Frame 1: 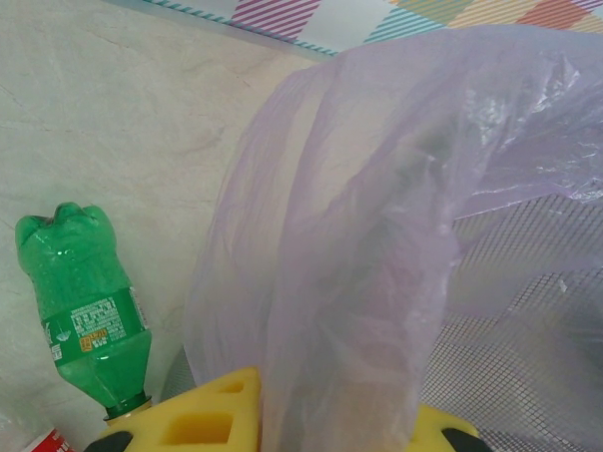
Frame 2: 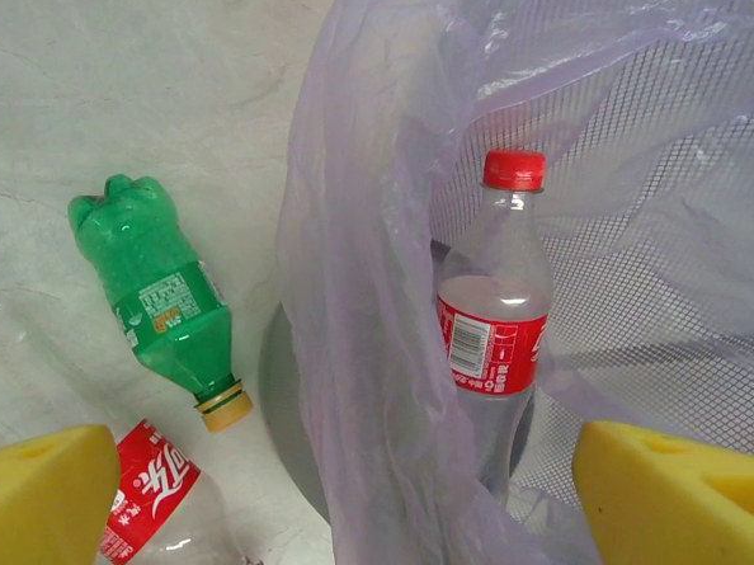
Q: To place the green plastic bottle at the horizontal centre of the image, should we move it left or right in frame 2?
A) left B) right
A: B
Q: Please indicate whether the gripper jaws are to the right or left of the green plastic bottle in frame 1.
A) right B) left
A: A
